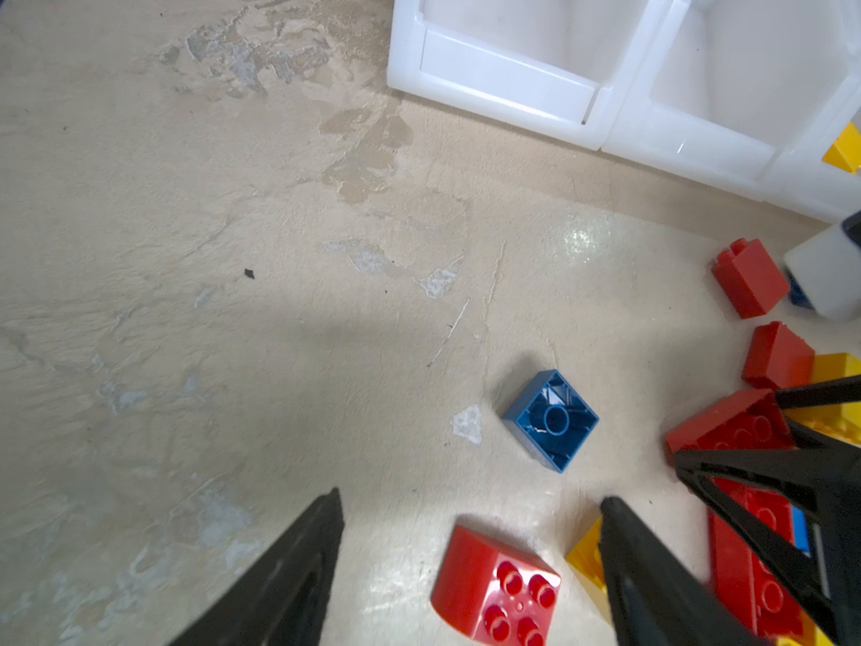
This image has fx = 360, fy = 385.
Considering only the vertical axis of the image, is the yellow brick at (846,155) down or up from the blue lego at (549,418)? up
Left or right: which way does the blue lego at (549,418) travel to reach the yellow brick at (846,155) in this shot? right
